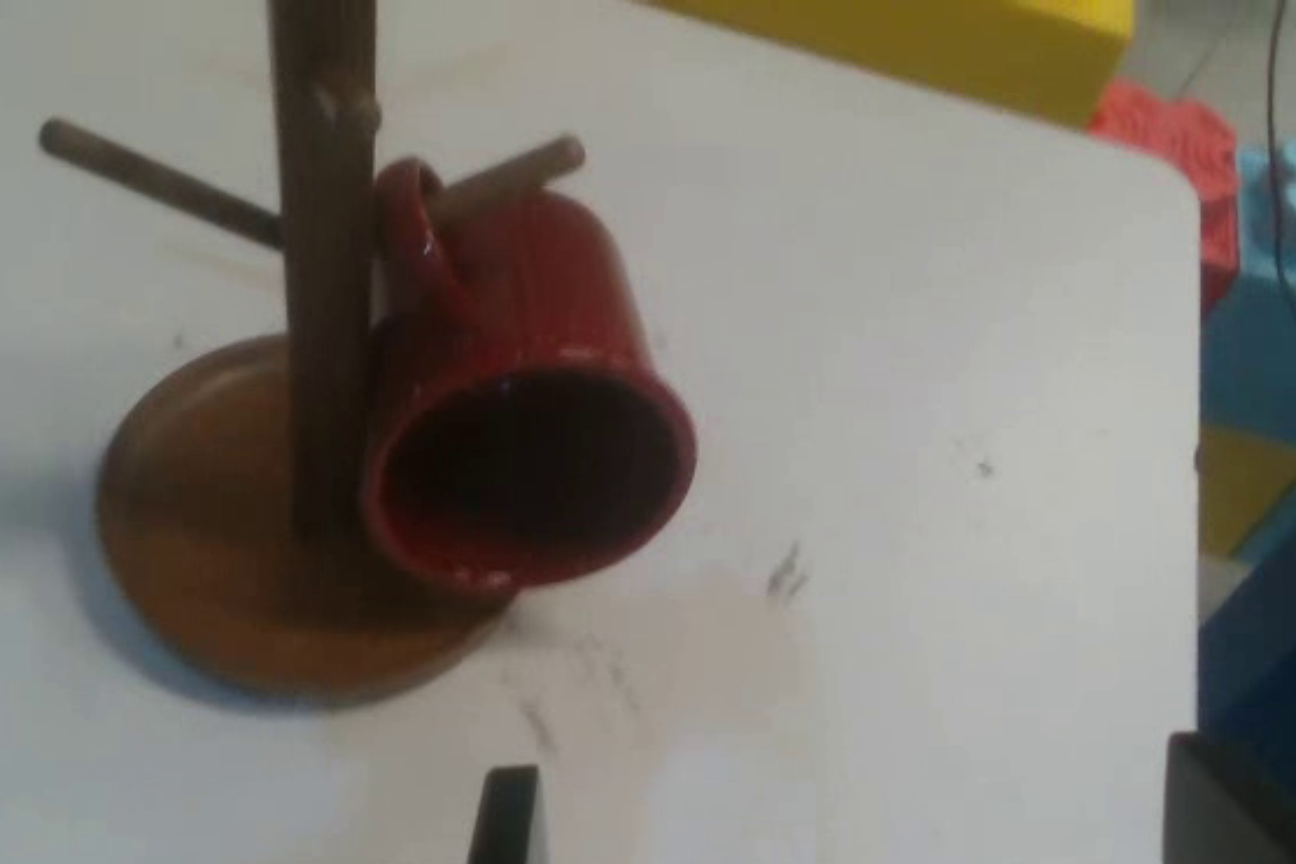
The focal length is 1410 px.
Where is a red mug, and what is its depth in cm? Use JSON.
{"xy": [532, 448], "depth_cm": 48.6}
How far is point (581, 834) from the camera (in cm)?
44.2
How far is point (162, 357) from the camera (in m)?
0.522
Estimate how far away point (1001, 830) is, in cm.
46.8
